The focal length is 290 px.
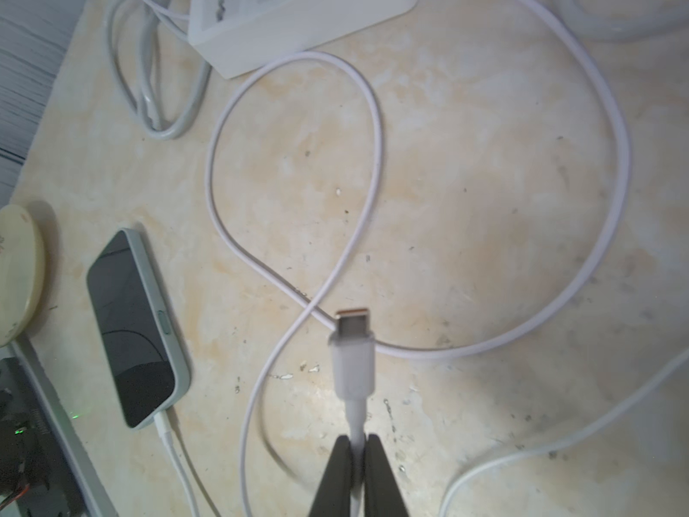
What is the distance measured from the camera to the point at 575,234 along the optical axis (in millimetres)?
123

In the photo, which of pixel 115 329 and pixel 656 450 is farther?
pixel 115 329

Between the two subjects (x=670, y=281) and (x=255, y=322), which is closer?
(x=670, y=281)

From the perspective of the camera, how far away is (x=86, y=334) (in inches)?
11.25

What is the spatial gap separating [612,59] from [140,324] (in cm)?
32.8

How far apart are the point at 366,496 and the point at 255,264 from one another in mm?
159

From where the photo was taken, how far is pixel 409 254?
156mm

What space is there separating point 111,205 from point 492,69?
0.33m

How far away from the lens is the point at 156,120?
0.858 ft

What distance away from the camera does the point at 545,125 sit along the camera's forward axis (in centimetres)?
13.4

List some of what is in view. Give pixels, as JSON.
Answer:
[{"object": "unplugged charging cable", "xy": [354, 415]}]

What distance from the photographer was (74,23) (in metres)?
0.39

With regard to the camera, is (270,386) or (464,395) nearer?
(464,395)

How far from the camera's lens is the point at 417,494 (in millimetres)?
138

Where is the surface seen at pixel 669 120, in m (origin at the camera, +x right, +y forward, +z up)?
(0.132, 0.114, 0.052)

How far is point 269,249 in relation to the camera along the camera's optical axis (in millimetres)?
200

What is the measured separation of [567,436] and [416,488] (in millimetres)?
74

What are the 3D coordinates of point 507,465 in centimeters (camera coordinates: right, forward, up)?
(7.4, 12.3, -8.8)
